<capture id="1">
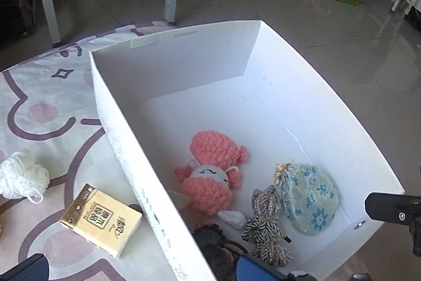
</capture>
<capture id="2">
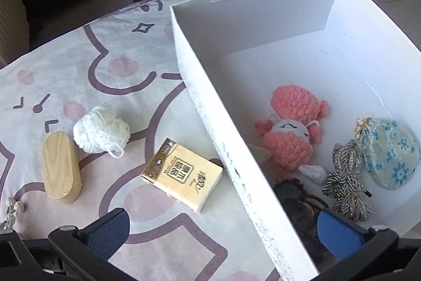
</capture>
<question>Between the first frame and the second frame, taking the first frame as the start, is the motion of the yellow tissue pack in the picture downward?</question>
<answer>no</answer>
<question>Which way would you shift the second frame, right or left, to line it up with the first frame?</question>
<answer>left</answer>
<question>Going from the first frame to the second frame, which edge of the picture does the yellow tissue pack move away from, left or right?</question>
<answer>left</answer>
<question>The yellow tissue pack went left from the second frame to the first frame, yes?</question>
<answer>yes</answer>
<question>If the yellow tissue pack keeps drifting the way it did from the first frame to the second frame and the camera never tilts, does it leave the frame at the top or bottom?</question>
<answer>top</answer>
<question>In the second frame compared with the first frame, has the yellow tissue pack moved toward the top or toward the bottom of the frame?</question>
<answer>toward the top</answer>
